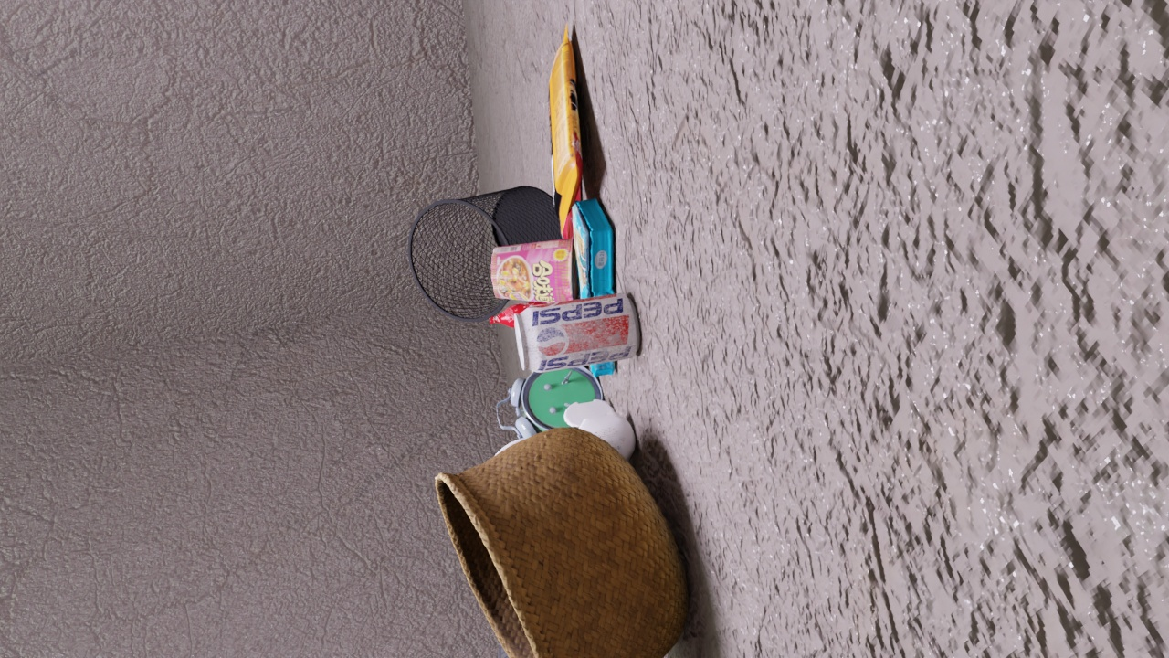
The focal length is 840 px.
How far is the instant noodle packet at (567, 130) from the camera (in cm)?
110.1
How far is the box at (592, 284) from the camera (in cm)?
110.0
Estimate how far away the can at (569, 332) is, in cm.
97.8
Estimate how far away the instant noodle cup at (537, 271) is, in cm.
113.6
